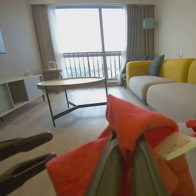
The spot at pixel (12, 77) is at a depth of 2.46 meters.
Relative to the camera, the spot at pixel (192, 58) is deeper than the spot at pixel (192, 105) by 0.87 meters.
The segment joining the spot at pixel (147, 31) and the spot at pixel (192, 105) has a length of 3.26 meters.
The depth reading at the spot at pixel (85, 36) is 3.68 meters.
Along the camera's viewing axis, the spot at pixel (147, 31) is 3.40 meters out.
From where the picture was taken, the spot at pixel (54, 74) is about 3.41 meters away.
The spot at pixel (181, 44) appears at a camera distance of 2.24 meters.
